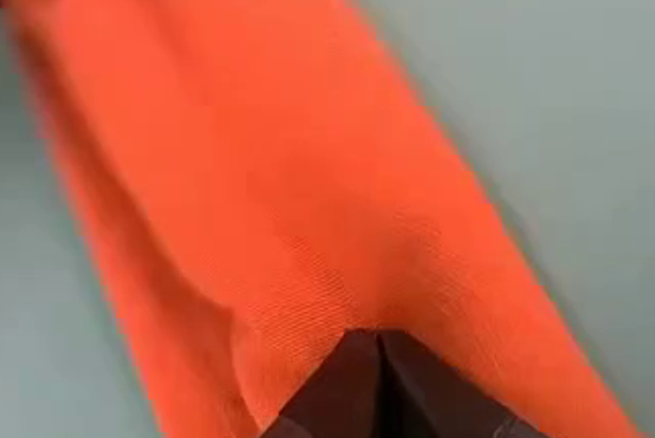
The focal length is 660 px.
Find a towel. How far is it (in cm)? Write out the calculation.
Location: (285, 214)
Endpoints: (128, 346), (443, 137)
Span in the image = sqrt((443 - 128)^2 + (346 - 137)^2) = 378 px
Physical span: about 7.0 cm
Depth = focal length * physical span / span in the image = 660 * 7.0 / 378 = 12.2 cm
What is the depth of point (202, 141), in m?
0.125
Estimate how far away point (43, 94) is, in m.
0.135
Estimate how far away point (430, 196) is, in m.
0.112
